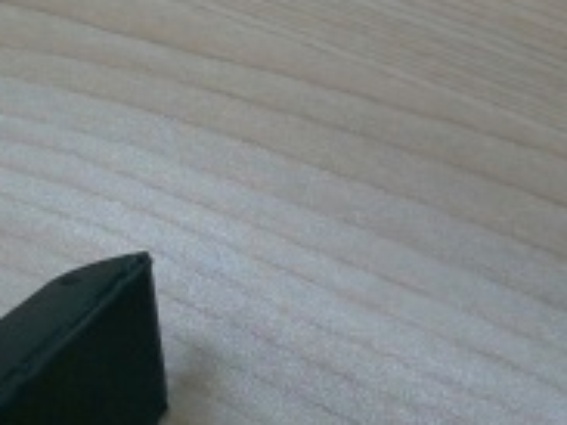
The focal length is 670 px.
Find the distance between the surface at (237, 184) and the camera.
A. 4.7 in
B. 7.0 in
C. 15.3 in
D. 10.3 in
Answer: A.
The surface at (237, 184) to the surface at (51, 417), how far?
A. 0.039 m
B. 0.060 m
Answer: B.
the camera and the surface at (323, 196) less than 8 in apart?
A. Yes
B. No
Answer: A.
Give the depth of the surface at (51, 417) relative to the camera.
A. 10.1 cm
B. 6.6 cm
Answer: B.
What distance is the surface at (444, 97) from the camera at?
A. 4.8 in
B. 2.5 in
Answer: A.
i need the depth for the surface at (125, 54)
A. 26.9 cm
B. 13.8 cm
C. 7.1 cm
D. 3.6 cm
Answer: B.
